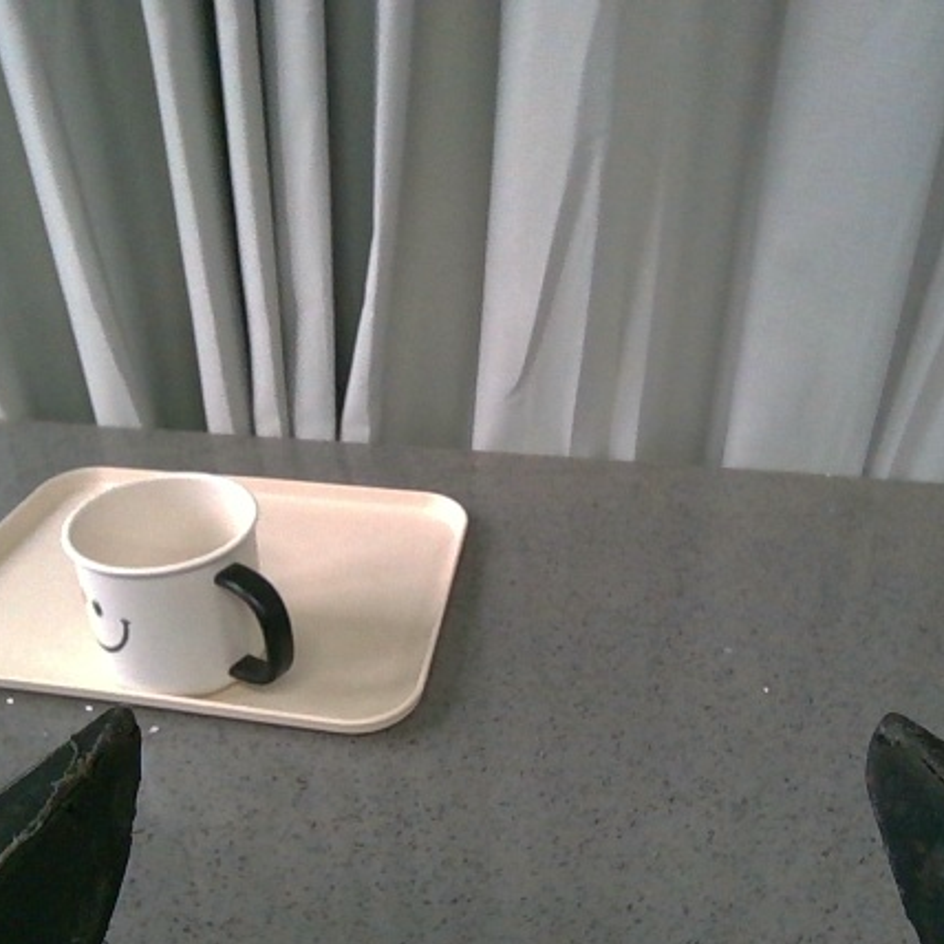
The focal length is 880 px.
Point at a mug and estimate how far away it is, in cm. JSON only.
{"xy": [179, 605], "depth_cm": 41.4}
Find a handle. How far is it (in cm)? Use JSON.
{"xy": [239, 578], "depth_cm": 41.7}
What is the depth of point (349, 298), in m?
0.66
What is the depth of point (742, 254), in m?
0.59
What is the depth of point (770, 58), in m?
0.52
